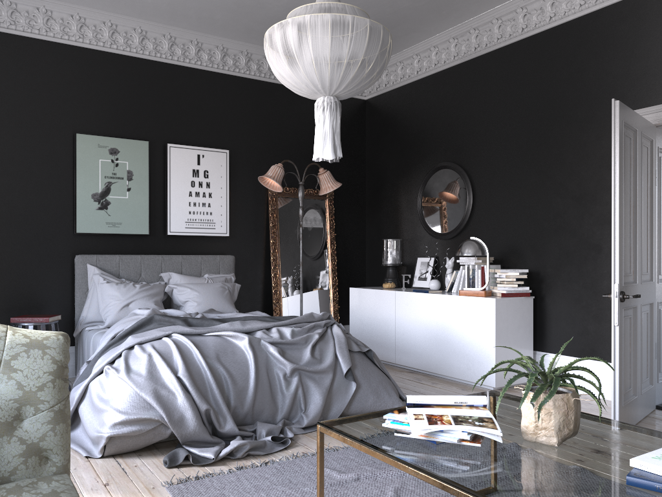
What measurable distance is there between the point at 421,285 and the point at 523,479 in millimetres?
5308

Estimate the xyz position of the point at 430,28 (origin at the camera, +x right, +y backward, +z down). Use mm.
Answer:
(1145, -6615, -2665)

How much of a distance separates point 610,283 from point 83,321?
507cm

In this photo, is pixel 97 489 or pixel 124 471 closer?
pixel 97 489

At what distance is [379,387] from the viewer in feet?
15.2

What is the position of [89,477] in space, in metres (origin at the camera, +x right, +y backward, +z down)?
(-1.39, -3.31, 1.25)

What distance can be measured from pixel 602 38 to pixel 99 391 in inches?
202

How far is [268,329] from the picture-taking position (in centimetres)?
471

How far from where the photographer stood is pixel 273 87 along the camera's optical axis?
739cm

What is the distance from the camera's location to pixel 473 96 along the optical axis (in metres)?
6.48

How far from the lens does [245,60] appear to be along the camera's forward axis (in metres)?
7.10

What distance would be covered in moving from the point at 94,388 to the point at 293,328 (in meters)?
1.53

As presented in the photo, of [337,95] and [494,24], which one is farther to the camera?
[494,24]

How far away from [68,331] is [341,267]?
354cm

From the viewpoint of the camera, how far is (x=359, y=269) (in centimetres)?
814

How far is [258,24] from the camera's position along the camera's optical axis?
650 centimetres

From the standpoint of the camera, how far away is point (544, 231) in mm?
5706

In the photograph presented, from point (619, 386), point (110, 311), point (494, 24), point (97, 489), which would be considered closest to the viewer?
point (97, 489)

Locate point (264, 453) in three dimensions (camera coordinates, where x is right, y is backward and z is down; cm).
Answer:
(-43, -366, 123)

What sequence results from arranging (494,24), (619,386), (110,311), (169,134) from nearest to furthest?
(619,386) → (110,311) → (494,24) → (169,134)

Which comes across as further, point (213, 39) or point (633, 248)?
point (213, 39)

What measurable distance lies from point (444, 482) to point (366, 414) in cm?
78

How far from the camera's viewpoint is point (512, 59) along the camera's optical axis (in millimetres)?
6027
